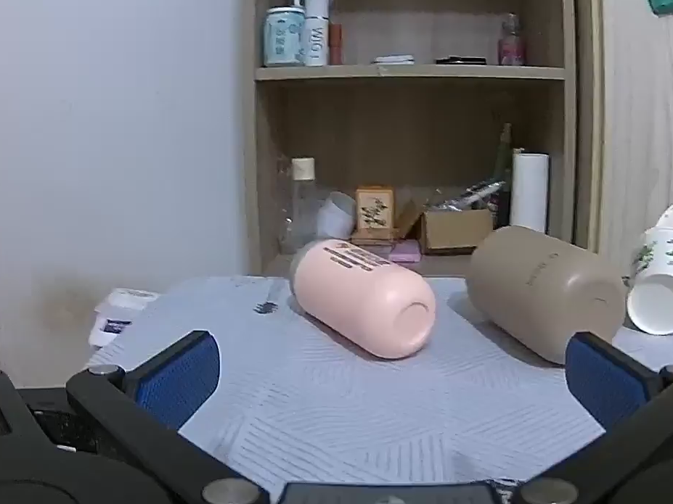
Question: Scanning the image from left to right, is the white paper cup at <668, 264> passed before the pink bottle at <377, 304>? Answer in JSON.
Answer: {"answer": "no"}

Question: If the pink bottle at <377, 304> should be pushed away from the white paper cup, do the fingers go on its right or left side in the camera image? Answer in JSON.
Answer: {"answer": "right"}

